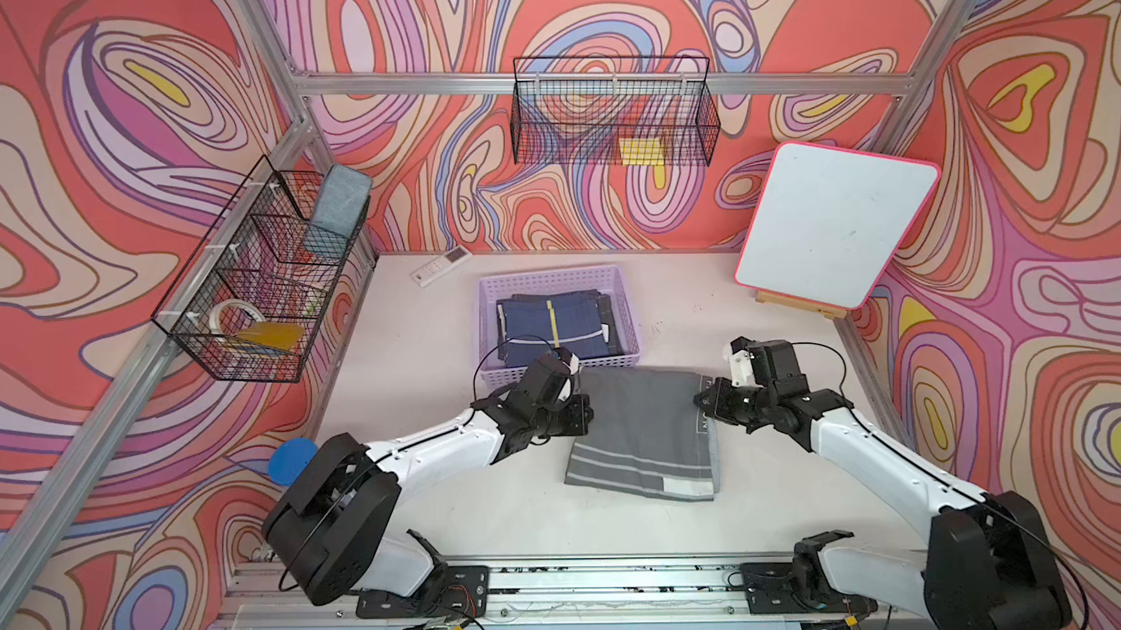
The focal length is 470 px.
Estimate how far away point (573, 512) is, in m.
0.827
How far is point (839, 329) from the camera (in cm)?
109.8
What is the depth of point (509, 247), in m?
1.257
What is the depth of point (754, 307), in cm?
111.8
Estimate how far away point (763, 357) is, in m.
0.702
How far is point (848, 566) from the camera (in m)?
0.600
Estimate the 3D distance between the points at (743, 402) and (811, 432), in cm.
15.0
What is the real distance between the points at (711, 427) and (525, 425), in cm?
37.0
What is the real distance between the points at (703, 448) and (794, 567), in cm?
21.8
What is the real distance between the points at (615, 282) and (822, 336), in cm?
49.0
